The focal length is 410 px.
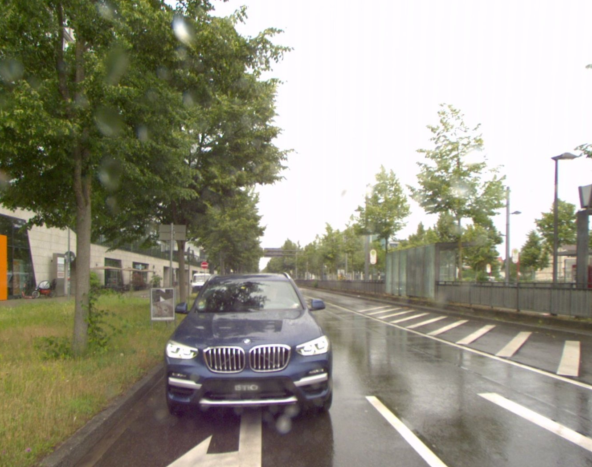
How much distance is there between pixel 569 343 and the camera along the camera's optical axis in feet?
32.8

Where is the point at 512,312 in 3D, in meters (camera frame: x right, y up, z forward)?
(6.85, -2.62, 13.46)

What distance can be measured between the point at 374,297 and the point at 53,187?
24000mm

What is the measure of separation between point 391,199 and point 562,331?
1725cm

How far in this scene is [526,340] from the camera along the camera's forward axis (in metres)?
10.4

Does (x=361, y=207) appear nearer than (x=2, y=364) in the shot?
No

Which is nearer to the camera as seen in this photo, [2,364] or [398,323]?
[2,364]

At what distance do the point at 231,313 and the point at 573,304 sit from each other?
9.13 meters

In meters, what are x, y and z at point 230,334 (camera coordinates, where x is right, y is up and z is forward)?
(-0.78, -1.18, 4.55)

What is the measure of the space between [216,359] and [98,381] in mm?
2772

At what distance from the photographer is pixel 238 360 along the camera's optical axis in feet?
12.5

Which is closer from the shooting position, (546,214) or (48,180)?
(48,180)

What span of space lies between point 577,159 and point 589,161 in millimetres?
2389

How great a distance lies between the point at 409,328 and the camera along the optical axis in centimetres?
1333

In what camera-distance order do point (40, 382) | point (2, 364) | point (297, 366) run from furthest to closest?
1. point (2, 364)
2. point (40, 382)
3. point (297, 366)

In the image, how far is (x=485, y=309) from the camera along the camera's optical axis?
49.6 feet

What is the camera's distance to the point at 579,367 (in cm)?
746

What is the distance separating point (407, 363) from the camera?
7827mm

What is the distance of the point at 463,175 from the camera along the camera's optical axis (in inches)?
689

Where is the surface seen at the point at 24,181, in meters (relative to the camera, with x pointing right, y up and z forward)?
(-4.93, 0.93, 7.09)

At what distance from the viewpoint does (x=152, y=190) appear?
9200 millimetres

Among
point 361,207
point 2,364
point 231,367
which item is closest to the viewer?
point 231,367

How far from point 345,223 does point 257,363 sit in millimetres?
34705
